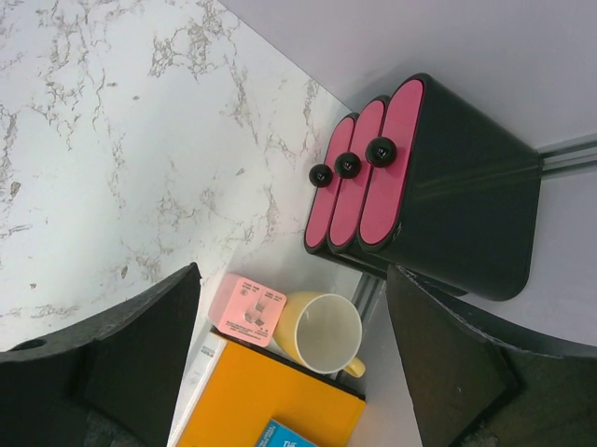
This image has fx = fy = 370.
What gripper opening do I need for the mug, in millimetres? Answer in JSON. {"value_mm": 92}
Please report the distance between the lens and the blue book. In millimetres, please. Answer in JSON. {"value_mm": 415}
